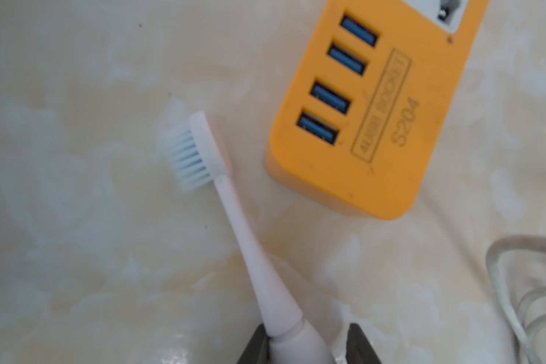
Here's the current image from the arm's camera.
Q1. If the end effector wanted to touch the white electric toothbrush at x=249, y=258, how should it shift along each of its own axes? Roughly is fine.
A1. Left 2 cm; up 3 cm; forward 0 cm

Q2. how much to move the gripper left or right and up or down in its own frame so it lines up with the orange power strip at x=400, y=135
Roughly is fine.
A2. Right 3 cm; up 7 cm

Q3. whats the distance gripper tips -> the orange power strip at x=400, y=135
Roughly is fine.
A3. 8 cm

